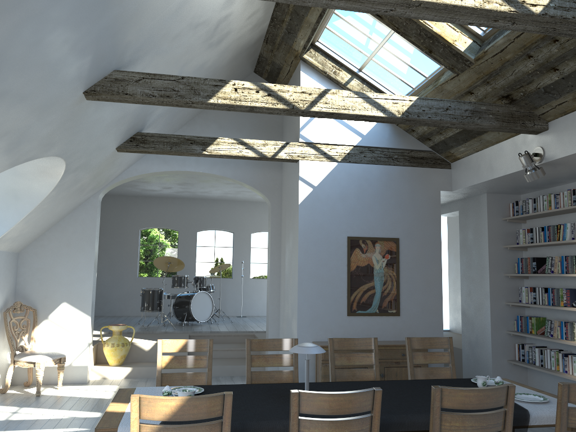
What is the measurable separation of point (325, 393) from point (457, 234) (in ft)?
26.8

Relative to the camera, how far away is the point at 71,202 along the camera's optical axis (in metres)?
6.83

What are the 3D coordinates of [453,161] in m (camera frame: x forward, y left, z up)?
(7.03, -2.33, 0.77)

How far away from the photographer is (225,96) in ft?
14.9

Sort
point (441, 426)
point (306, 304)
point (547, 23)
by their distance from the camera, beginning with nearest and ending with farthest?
point (441, 426)
point (547, 23)
point (306, 304)

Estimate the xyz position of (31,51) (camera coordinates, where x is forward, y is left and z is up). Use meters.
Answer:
(3.29, 1.69, 1.08)

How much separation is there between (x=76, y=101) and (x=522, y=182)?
17.2 feet

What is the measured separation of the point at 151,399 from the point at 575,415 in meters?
2.24

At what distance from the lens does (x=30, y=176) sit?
566 cm

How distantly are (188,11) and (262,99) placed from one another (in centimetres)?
101

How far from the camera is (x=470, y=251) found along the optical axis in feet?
24.6

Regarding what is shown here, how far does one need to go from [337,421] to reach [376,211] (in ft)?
15.1

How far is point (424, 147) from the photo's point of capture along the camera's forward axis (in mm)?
7043

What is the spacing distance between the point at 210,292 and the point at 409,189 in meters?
5.77

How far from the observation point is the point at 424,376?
15.0 ft

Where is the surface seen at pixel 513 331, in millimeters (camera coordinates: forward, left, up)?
(6975, -3158, -1609)

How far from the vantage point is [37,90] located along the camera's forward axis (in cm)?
375

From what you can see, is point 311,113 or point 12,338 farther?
point 12,338

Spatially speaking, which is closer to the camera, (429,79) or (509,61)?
(509,61)

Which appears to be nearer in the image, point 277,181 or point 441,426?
point 441,426

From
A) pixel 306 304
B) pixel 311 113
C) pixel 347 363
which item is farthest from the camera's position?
pixel 306 304

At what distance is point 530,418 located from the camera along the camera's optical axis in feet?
10.1

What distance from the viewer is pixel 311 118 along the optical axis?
676 centimetres
